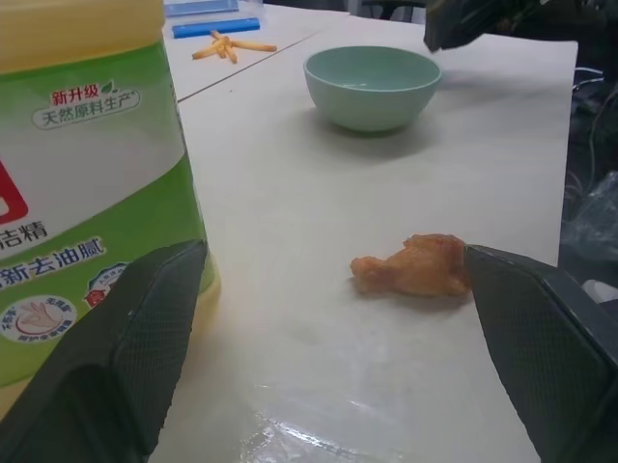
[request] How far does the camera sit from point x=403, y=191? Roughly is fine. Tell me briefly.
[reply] Point x=403, y=191 sits 0.31 metres from the camera.
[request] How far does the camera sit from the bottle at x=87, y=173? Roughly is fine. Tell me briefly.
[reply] The bottle at x=87, y=173 sits 0.11 metres from the camera.
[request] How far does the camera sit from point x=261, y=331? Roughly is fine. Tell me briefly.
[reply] Point x=261, y=331 sits 0.21 metres from the camera.
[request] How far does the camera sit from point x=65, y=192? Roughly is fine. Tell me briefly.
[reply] Point x=65, y=192 sits 0.11 metres from the camera.
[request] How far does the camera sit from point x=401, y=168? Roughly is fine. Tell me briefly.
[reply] Point x=401, y=168 sits 0.33 metres from the camera.
